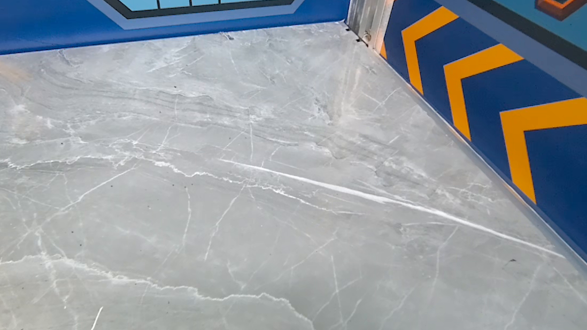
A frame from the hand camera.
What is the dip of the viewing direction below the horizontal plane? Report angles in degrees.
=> 43
